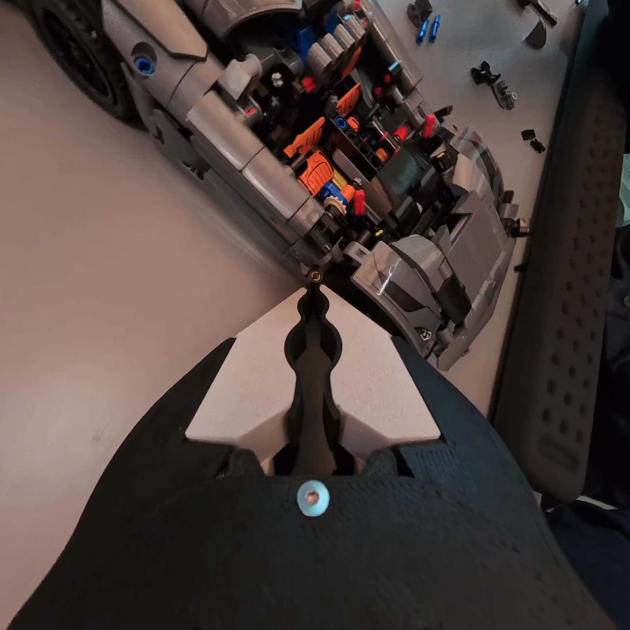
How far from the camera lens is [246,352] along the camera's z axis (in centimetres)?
8.9

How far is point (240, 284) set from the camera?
5.51 inches

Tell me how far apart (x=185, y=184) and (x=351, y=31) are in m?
0.10

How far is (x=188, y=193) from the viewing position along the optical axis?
0.443 ft

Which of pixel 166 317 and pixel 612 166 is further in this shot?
pixel 612 166

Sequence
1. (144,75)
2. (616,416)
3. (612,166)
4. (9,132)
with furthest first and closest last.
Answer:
(616,416), (612,166), (9,132), (144,75)

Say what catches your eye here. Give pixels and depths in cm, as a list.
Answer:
- tan pin (316, 275): 13.0 cm
- grey car (238, 163): 9.7 cm

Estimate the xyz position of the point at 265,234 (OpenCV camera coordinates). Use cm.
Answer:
(-2.4, -3.9, 12.9)

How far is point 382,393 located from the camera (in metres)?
0.07

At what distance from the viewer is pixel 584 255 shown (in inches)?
9.19

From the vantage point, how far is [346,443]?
2.83 inches

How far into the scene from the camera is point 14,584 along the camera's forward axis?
9.7 cm

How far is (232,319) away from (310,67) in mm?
115

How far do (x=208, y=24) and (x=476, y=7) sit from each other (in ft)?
1.01

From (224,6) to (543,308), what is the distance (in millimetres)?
262

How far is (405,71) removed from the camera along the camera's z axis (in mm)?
133

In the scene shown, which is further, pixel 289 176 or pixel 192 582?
pixel 289 176

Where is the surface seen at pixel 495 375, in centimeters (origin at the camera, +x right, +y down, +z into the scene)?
(14.0, 4.7, 20.5)
